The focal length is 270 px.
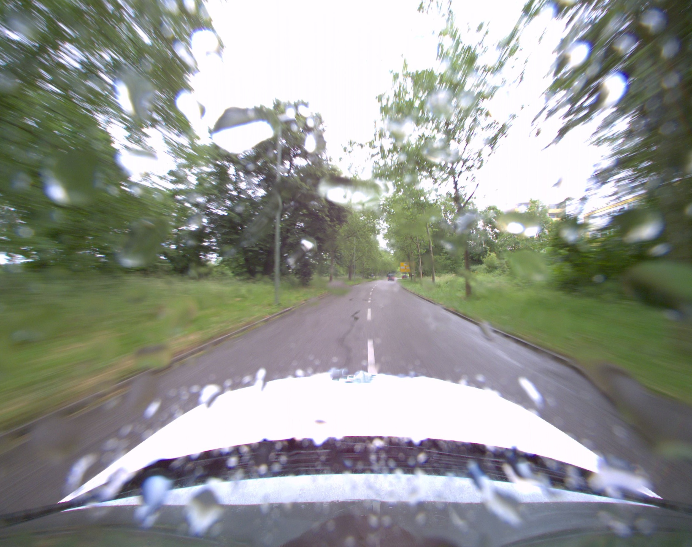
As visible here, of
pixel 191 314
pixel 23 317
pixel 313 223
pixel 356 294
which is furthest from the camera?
pixel 313 223

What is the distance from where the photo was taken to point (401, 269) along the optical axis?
68560mm

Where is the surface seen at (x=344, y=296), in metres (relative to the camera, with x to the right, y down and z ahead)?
(-0.14, 1.54, 17.83)

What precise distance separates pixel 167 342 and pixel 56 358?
4.86 feet

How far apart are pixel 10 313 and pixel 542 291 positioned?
1711 centimetres

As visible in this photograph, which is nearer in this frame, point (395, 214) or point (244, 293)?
point (244, 293)

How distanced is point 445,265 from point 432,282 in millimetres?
14035

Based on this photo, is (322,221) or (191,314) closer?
(191,314)

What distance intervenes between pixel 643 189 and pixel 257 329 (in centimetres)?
1094

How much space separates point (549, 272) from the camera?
13.3m

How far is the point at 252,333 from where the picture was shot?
710 centimetres

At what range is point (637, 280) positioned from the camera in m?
8.97

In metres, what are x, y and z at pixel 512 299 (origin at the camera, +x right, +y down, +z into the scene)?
(7.27, 1.11, 11.58)

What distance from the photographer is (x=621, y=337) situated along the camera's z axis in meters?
5.26

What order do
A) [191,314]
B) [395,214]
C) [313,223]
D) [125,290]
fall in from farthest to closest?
[395,214]
[313,223]
[125,290]
[191,314]

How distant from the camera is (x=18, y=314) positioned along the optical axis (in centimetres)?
559

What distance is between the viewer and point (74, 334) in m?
5.50

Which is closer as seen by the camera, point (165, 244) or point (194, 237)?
point (194, 237)

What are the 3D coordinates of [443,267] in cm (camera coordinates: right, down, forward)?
(1353, -80, 3703)

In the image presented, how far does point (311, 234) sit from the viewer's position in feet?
74.4

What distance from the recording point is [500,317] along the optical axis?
8136 mm

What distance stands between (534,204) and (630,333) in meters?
45.8

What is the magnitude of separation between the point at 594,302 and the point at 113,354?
11662mm
